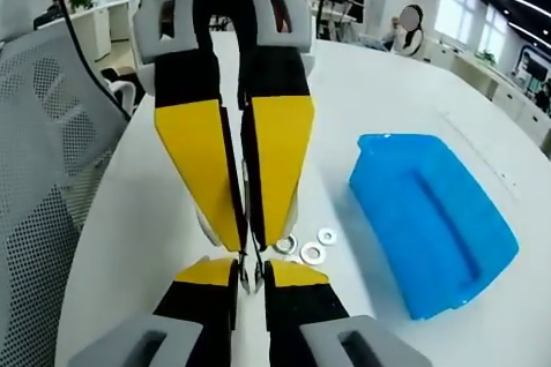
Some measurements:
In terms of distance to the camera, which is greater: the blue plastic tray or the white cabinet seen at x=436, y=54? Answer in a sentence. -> Out of the blue plastic tray and the white cabinet seen at x=436, y=54, the one further from the camera is the white cabinet.
